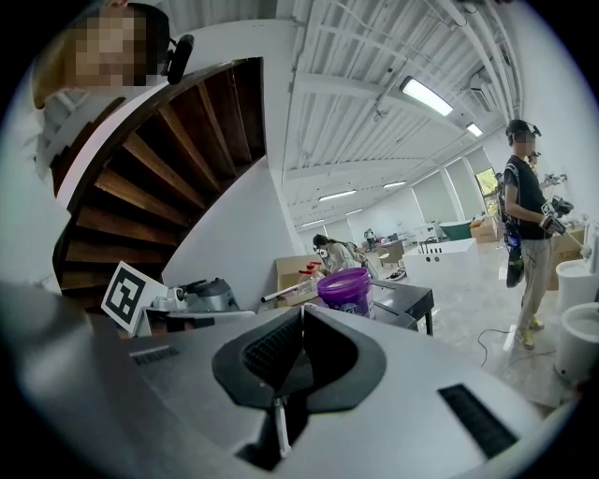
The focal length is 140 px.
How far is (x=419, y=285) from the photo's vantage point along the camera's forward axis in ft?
8.236

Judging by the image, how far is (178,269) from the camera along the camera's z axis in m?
1.377

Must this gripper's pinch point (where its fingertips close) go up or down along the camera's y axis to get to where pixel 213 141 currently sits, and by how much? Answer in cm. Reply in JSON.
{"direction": "up", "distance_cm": 89.7}

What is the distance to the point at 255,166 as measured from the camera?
1773 mm

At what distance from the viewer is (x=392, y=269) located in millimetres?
3746

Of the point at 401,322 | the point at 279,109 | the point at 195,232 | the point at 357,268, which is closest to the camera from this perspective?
the point at 401,322

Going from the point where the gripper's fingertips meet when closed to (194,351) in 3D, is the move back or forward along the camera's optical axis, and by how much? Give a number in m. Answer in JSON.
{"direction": "back", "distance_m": 0.067}

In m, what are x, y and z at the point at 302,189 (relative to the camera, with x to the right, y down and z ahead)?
(-0.004, -1.227, 3.502)

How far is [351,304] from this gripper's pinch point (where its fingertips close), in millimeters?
294

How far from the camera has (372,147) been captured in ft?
8.038

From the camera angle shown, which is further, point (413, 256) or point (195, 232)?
point (413, 256)

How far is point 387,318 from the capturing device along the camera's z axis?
0.360 meters

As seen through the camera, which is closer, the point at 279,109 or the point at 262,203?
the point at 279,109

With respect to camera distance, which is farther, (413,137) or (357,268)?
(413,137)

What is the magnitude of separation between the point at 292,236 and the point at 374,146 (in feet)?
8.215

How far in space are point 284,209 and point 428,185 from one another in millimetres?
4946

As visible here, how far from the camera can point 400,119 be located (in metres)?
1.690

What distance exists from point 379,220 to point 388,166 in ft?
7.680

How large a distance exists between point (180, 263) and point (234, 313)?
185.7 centimetres

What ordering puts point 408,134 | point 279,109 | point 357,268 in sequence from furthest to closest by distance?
point 408,134, point 279,109, point 357,268

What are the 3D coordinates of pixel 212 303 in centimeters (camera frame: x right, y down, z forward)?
(-72.1, 53.1, 96.4)

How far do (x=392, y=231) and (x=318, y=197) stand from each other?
296.0cm

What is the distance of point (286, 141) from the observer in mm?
1489

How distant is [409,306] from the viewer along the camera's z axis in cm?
74.1

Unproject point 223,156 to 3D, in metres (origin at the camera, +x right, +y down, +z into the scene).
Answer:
(-0.802, -0.814, 1.203)

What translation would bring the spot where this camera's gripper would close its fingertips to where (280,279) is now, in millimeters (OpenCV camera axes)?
(-229, 383, 1327)

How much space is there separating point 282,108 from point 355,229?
15.810ft
